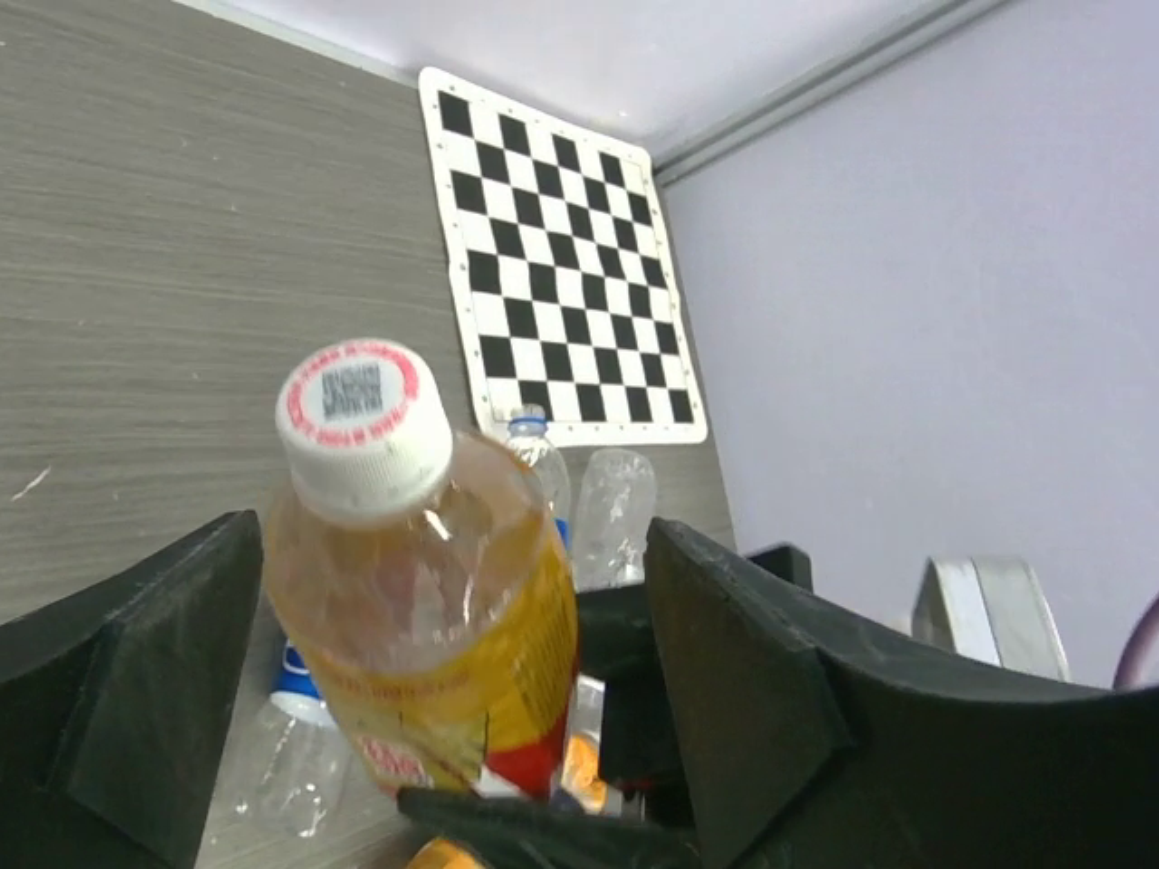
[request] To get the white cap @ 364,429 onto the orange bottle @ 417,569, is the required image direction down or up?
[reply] Down.
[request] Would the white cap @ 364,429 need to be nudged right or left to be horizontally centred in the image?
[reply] Right.
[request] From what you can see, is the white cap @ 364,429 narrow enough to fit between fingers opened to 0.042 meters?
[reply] Yes.
